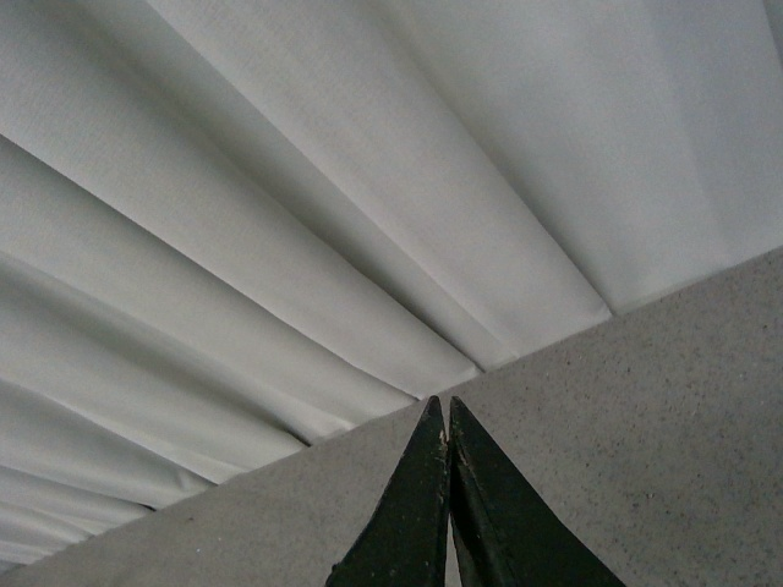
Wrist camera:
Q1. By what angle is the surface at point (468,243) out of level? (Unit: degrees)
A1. 86

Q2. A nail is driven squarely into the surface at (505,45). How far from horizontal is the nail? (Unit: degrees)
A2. 2

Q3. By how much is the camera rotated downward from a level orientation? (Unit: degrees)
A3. 34

